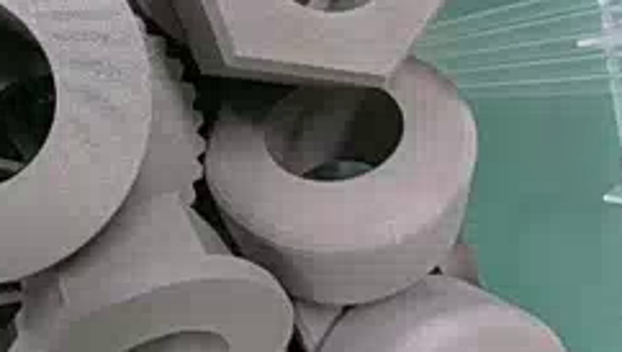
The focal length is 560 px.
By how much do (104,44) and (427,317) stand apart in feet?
0.456

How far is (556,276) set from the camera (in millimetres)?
213

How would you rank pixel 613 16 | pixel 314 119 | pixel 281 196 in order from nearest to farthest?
pixel 613 16 < pixel 281 196 < pixel 314 119

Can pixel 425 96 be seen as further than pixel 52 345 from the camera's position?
Yes

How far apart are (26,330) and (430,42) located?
0.174 meters

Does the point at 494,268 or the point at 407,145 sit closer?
the point at 407,145

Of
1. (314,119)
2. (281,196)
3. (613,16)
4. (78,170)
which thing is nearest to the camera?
(78,170)

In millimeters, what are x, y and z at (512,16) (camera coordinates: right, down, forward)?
(61, -49, 184)

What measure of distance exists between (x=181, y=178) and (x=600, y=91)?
134 millimetres

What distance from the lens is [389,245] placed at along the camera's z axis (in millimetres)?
181

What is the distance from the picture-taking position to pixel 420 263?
199 mm

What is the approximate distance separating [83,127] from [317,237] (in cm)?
8.1

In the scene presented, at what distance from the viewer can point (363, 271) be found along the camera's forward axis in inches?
7.44

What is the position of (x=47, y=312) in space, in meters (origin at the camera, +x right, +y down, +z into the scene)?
(-0.073, 0.037, 0.144)

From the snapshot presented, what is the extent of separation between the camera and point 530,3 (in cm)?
17.6

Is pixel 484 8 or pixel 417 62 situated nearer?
pixel 484 8

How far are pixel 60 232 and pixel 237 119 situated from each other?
0.090 metres

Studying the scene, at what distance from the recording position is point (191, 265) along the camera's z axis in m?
0.154

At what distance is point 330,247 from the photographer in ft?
0.586

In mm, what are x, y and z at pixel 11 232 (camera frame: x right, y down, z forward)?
(-75, 14, 130)

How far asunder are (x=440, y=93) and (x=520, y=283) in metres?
0.087

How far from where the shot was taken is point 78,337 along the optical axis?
144 millimetres

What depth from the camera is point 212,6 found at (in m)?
0.152
